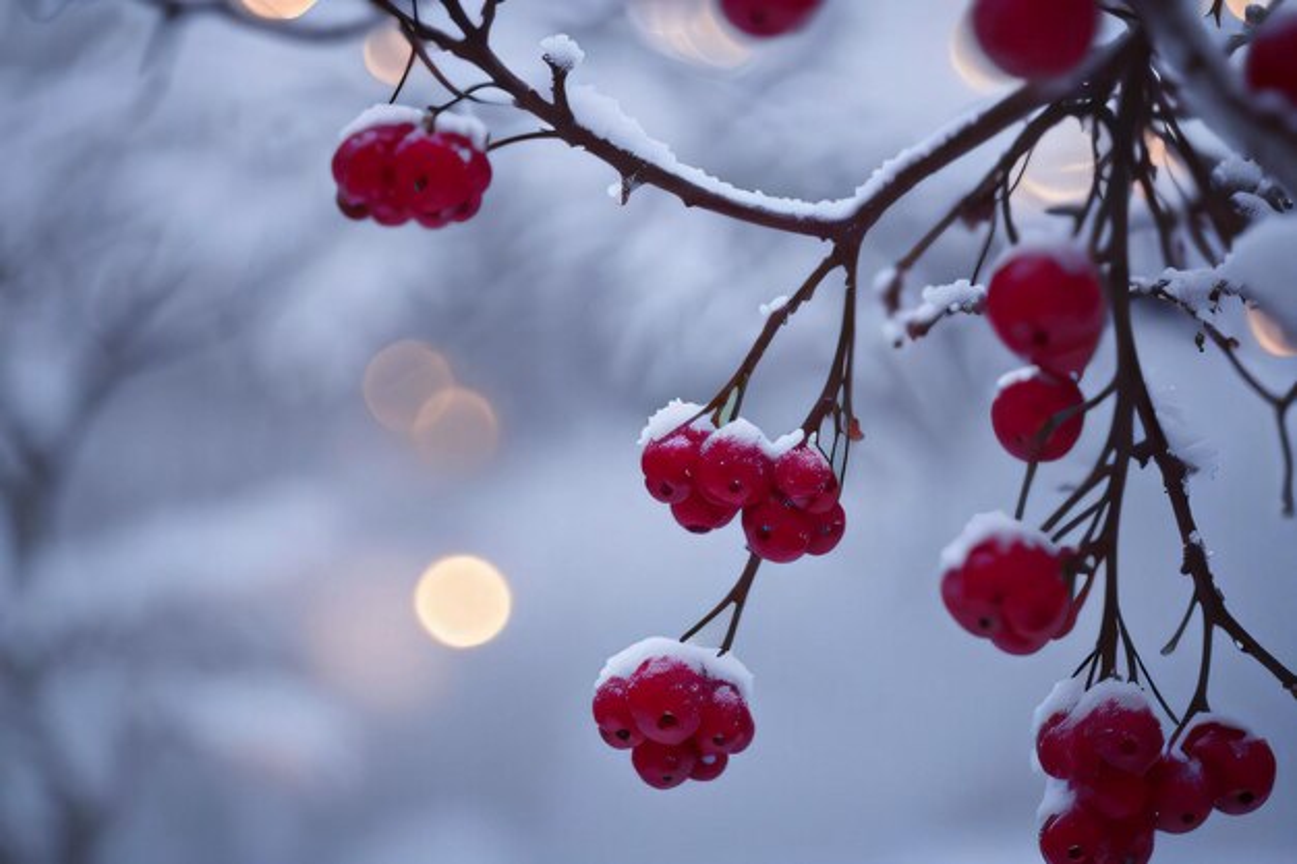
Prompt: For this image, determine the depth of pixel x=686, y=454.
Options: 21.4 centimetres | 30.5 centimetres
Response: 30.5 centimetres

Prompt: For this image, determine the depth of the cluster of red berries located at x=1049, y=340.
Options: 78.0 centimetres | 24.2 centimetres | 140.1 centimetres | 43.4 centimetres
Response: 24.2 centimetres

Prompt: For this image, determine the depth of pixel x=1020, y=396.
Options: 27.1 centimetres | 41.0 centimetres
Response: 27.1 centimetres

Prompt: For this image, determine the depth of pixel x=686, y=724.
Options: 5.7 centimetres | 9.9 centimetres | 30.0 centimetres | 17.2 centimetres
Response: 30.0 centimetres

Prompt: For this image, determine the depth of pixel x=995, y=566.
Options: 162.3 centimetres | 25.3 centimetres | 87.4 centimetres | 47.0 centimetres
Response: 25.3 centimetres

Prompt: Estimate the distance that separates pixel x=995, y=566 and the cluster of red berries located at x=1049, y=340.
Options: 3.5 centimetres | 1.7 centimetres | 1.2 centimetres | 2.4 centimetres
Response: 3.5 centimetres

